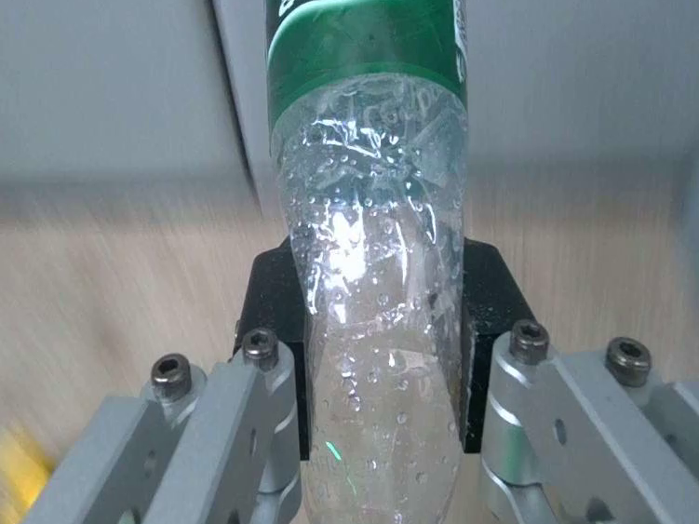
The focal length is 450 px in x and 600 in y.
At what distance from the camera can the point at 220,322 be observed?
429mm

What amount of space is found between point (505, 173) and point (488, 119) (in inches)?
2.62

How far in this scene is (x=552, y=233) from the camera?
435 millimetres

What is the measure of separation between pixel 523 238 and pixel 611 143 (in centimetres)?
9.6

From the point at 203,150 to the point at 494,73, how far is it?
0.910 feet

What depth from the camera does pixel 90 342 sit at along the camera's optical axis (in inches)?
16.68

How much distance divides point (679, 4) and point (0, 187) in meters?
0.646

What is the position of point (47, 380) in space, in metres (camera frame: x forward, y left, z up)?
(0.412, 0.285, -0.083)

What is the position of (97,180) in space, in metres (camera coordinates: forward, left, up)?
(0.480, 0.278, 0.068)

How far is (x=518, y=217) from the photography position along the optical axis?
0.444 m

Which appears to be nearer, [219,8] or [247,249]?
[219,8]

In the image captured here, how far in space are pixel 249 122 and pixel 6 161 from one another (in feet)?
0.950

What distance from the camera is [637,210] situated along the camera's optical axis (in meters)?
0.414

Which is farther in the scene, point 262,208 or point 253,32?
point 262,208

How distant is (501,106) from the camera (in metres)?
0.386

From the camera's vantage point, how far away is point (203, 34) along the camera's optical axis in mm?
345

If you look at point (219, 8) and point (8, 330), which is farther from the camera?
point (8, 330)

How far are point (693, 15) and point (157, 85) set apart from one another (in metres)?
0.412

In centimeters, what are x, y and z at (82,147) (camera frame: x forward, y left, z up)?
(45.3, 27.9, 9.0)

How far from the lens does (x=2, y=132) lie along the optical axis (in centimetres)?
44.1

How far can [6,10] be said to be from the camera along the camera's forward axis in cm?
33.4
